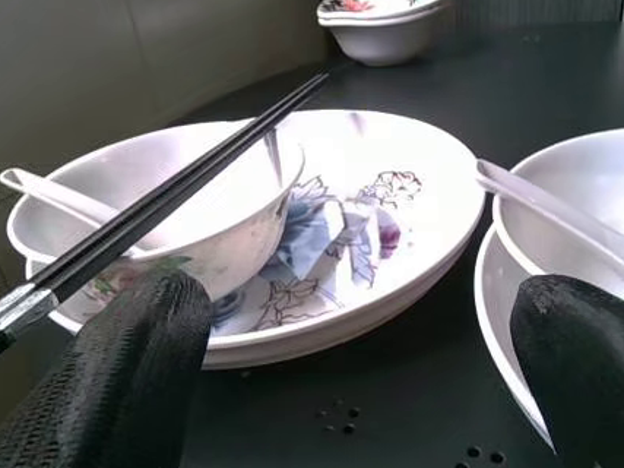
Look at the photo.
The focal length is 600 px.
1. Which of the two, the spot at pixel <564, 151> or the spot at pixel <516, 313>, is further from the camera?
the spot at pixel <564, 151>
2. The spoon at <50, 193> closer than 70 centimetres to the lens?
yes
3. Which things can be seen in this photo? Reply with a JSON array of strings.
["bowls", "floral plate", "spoons", "chopsticks", "dark tabletop", "gripper fingers", "wall"]
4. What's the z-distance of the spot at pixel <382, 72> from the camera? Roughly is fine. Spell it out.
sixty-one centimetres
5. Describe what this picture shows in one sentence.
White bowls and plates, some with floral patterns, sit on a dark surface with white spoons and dark chopsticks, seen from between two black gripper fingers.
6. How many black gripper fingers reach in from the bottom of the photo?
Two black gripper fingers reach in from the bottom.
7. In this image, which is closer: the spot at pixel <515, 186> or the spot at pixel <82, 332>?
the spot at pixel <82, 332>
